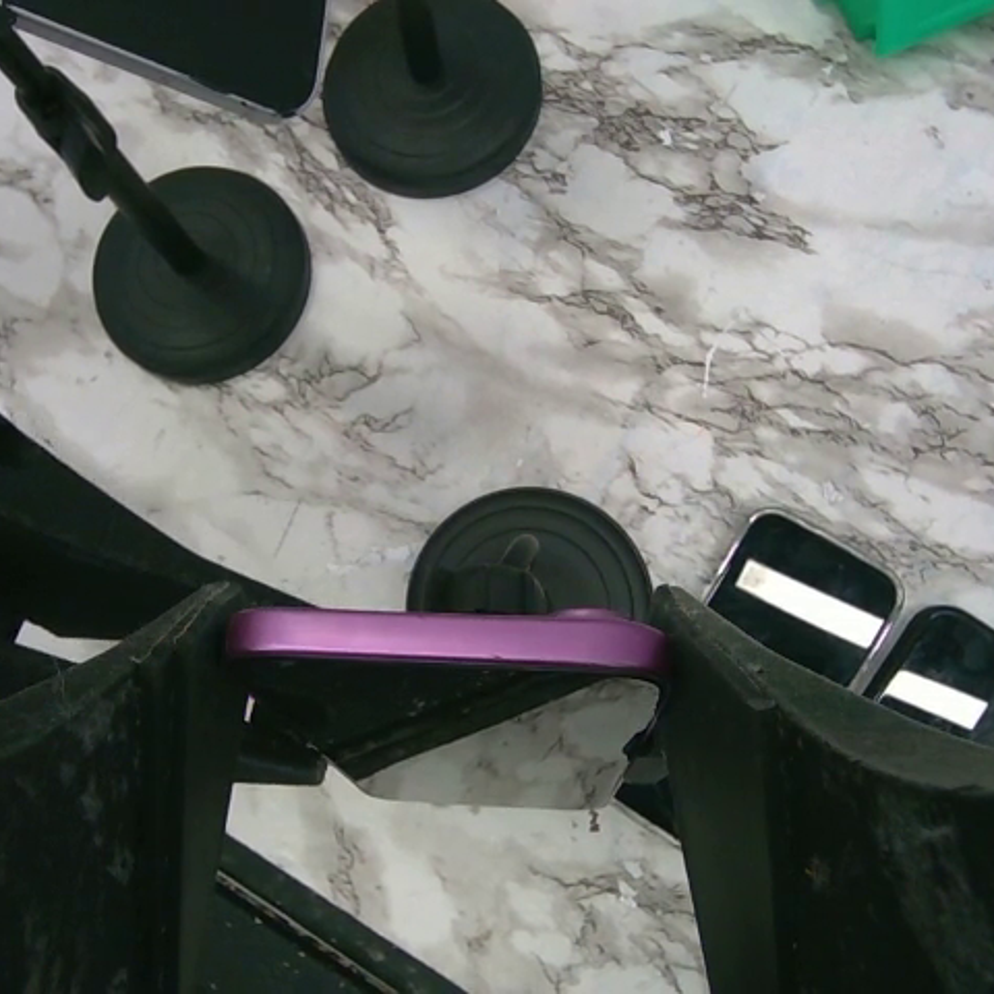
How far apart sideways are the gripper tips and the dark stand at column 429, row 88, and in what direction? -> Left: 1.7 cm.
Give the along-axis distance from the fingertip plane to the dark stand at column 429, row 88. -> 33.1 cm.
